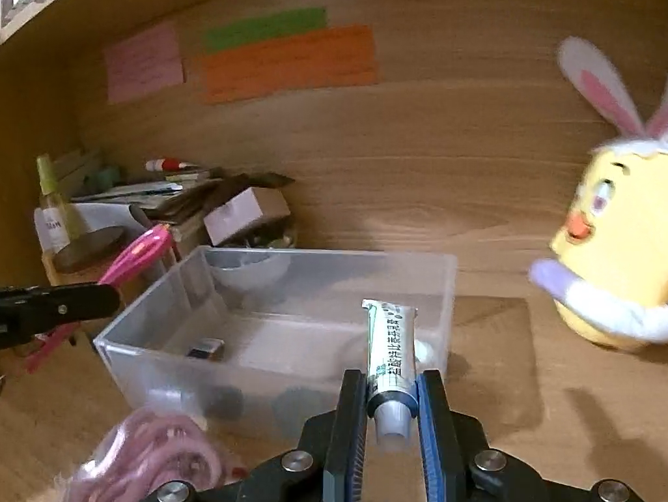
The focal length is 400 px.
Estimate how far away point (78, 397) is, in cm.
29.7
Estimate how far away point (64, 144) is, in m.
0.421
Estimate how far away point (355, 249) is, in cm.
46.9
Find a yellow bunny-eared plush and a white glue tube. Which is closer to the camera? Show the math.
Yellow bunny-eared plush: pixel (635, 233), depth ≈ 24.8 cm
White glue tube: pixel (392, 403), depth ≈ 11.4 cm
Comparison: 11.4 < 24.8
Closer to the camera: white glue tube
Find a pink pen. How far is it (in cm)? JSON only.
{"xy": [150, 248], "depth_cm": 21.3}
